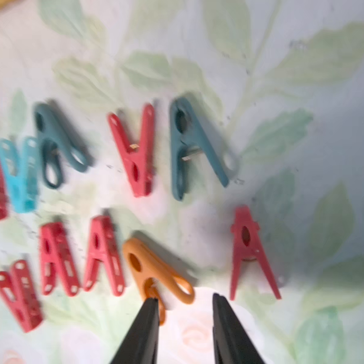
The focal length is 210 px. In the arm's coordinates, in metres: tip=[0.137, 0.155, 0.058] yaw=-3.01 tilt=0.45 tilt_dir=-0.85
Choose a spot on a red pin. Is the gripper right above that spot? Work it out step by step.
Red pin: at (249, 249)
Spot straight below the gripper: (198, 259)
Gap right in the picture ≈ 0.032 m
Gap up in the picture ≈ 0.013 m
Picture right, in the arm's axes = (cos(yaw), sin(yaw)) = (cos(-3.01), sin(-3.01)) = (-0.991, -0.131)
Picture up, in the arm's axes = (-sin(yaw), cos(yaw)) = (0.131, -0.991)
Move = gap right * picture right + gap up * picture up = 0.032 * (-0.991, -0.131) + 0.013 * (0.131, -0.991) = (-0.030, -0.017) m
Goal = tip + move = (0.137, 0.155) + (-0.030, -0.017) = (0.107, 0.138) m
Length of the move = sqrt((-0.030)^2 + (-0.017)^2) = 0.034 m
Lined up (within 0.02 m)? 0.034 >= 0.02, so no
